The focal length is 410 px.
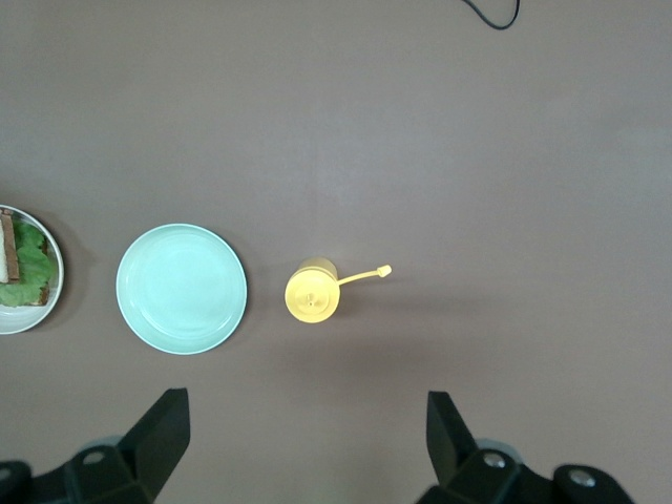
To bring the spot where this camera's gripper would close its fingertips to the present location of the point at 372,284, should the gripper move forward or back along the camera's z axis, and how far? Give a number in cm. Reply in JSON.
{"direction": "forward", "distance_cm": 46.0}

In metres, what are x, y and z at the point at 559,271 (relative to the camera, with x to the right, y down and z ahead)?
(0.336, 0.027, 0.616)

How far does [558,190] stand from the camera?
23.86 inches

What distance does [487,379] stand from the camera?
0.633 metres

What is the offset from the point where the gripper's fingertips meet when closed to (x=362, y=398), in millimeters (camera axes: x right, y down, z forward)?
(49, 169, 476)

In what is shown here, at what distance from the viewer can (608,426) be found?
63.5cm

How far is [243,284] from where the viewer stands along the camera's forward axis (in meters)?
0.610

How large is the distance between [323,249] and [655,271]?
1.663 feet

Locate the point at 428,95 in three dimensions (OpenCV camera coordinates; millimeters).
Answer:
(133, -235, 599)

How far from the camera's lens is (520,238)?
2.012 feet

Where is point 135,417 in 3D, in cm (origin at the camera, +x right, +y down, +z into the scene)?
(-32.8, 26.5, 65.3)

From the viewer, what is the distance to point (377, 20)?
1.942 feet

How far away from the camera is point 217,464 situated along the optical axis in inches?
25.82

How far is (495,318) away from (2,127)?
2.662 ft

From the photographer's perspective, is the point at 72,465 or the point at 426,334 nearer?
the point at 72,465

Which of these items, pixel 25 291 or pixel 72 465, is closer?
pixel 72 465

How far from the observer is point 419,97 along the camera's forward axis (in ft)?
1.966

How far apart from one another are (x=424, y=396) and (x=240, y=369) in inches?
11.53

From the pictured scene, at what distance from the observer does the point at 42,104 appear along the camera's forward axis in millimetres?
614

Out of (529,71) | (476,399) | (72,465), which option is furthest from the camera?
(476,399)

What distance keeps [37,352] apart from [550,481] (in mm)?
774

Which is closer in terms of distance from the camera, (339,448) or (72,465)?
(72,465)

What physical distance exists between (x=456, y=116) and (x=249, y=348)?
1.555 feet

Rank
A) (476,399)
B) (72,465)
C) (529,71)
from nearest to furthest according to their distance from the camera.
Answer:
1. (72,465)
2. (529,71)
3. (476,399)

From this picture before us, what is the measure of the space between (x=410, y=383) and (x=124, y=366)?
1.495ft

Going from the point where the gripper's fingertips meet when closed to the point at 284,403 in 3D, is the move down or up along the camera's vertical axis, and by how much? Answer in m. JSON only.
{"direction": "down", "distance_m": 0.179}

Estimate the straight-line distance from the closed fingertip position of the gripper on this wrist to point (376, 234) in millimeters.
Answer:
467
